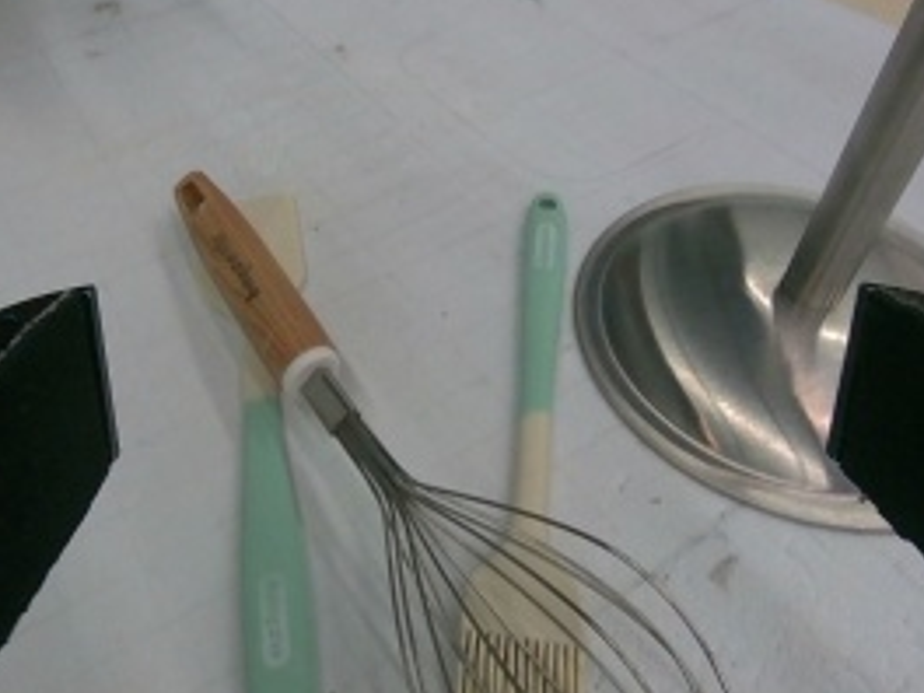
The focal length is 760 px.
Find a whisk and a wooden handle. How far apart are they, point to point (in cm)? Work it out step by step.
Whisk: pixel (453, 533), depth ≈ 21.7 cm
Wooden handle: pixel (271, 313), depth ≈ 24.2 cm
Gap across the image ≈ 8.3 cm
Depth gap = 24.2 − 21.7 = 2.5 cm
Distance = √(gap across the image² + depth gap²) = √(8.3² + 2.5²) = 8.7 cm
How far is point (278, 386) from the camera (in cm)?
25.3
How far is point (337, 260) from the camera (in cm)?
29.6
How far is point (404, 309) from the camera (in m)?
0.277
